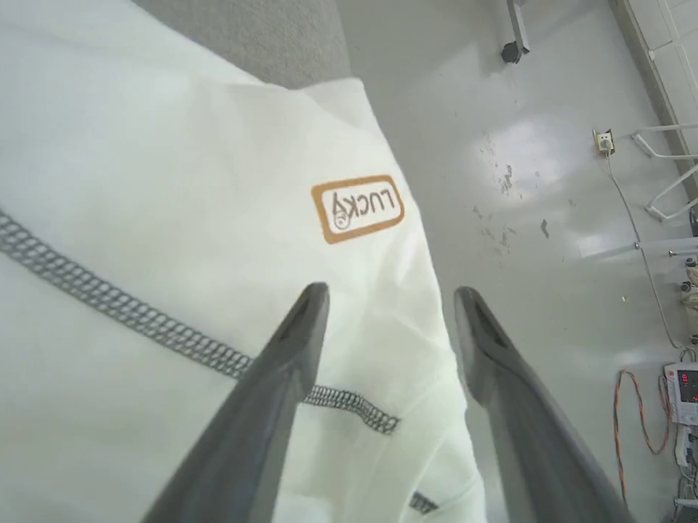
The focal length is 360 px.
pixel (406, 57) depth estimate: 82.4 centimeters
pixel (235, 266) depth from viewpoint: 14.6 centimeters
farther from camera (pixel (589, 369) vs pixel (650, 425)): pixel (650, 425)
